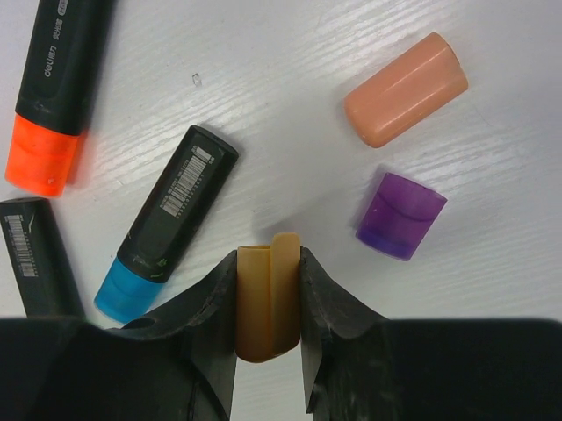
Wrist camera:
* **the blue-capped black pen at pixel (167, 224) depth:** 15 centimeters
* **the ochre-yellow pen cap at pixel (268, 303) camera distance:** 12 centimeters
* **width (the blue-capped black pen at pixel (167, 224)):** 3 centimeters
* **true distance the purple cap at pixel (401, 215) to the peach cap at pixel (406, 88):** 5 centimeters
